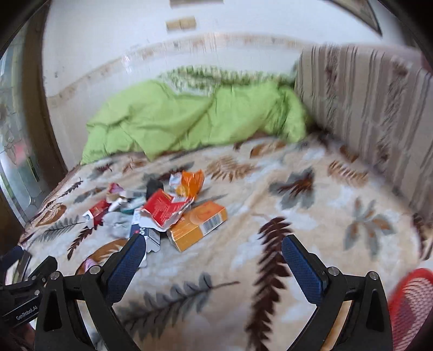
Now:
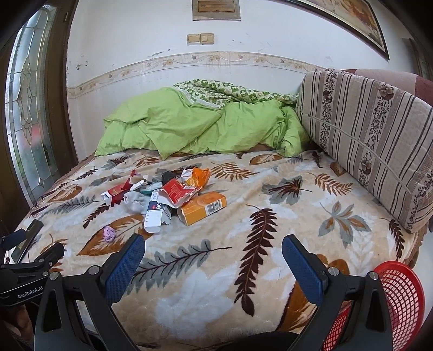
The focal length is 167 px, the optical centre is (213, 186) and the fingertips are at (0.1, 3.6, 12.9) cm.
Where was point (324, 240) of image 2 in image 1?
[351, 255]
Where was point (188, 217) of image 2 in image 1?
[180, 242]
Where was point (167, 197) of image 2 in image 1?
[151, 218]
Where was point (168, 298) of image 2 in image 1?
[167, 350]
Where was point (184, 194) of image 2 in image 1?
[173, 211]
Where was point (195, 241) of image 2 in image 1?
[191, 276]
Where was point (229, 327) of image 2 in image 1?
out of view
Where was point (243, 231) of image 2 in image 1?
[251, 256]
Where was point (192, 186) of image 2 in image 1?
[182, 197]
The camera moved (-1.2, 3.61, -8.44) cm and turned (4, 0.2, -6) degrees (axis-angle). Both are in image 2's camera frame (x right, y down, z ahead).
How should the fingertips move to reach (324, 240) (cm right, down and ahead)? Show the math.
Match in image 1: (351, 255)
Lens distortion: too large to triangulate
Depth by eye ≈ 24.8 cm
Right of the camera ≈ 20.6 cm
Down from the camera ≈ 10.0 cm
From the fingertips = (right, down, depth) − fingertips = (20.6, 10.0, 24.8) − (0.1, 3.6, 12.9) = (20.5, 6.4, 11.9) cm
Between the fingers? no
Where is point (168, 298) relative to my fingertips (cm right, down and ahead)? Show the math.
Match in image 1: (167, 350)
Lens distortion: too large to triangulate
Depth by eye ≈ 18.3 cm
Right of the camera ≈ -6.1 cm
Down from the camera ≈ 15.2 cm
From the fingertips = (right, down, depth) − fingertips = (-6.1, 15.2, 18.3) − (0.1, 3.6, 12.9) = (-6.2, 11.6, 5.4) cm
Between the fingers? no
